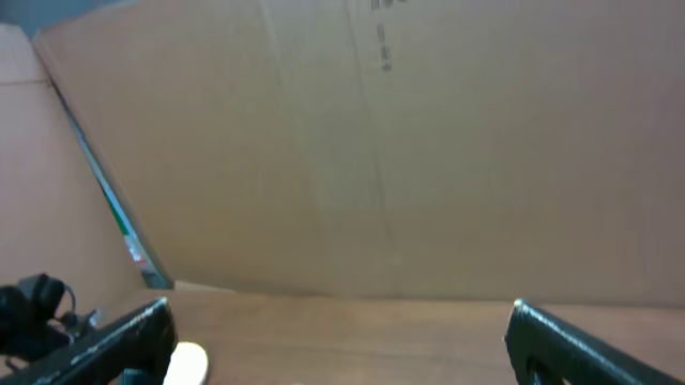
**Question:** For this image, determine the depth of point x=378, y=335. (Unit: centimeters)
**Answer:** About 72.5 centimeters.

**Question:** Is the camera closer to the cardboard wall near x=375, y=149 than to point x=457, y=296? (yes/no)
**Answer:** Yes.

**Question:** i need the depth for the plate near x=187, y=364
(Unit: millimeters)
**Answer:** About 747 millimeters.

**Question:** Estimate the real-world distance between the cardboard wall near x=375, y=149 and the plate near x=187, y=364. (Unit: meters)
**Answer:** About 0.610 meters.

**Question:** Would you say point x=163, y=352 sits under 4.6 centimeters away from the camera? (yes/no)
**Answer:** No.

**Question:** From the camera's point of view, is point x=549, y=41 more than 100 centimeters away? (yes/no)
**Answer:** No.

